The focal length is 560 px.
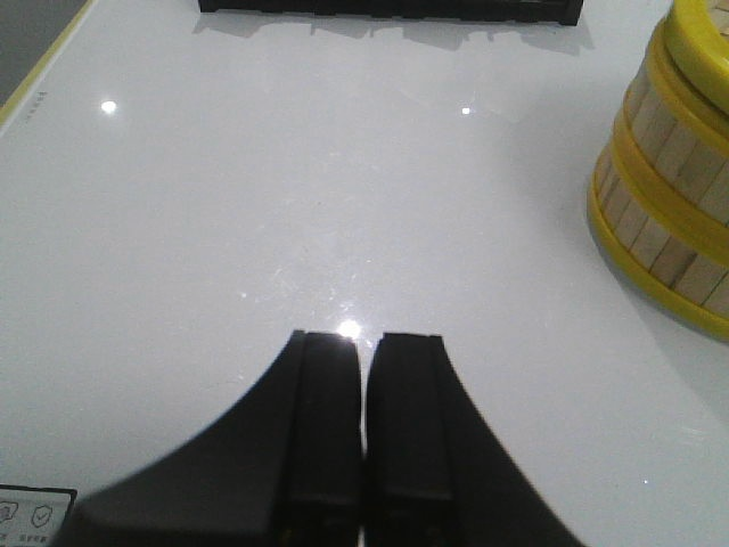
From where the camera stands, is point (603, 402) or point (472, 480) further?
point (603, 402)

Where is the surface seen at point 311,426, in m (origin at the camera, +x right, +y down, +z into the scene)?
(-0.008, 0.027, 0.085)

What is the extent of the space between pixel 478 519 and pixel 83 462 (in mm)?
293

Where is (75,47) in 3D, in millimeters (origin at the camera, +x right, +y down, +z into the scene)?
(-288, -200, 560)

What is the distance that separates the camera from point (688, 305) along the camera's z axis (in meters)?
0.348

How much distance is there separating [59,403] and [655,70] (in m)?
0.391

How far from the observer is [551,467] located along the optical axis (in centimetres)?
29.9

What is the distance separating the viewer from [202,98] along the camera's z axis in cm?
50.7

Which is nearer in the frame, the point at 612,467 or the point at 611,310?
the point at 612,467

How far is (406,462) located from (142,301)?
12.73 inches

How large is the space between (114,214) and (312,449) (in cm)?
38.1

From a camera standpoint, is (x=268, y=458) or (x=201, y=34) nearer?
(x=268, y=458)

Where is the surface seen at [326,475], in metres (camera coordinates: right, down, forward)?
(-0.005, 0.031, 0.075)

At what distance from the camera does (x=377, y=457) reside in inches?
3.14

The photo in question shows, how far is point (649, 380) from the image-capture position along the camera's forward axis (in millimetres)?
331

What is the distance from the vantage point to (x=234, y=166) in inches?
17.61

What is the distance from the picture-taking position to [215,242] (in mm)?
397

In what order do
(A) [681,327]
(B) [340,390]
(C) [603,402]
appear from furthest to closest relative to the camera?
(A) [681,327] > (C) [603,402] > (B) [340,390]

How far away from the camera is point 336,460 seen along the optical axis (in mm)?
78

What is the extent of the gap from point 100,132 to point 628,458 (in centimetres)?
45.4

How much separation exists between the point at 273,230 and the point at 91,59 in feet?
0.976

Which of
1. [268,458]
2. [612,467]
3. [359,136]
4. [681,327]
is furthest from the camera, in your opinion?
[359,136]

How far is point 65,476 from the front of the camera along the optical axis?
11.55 inches
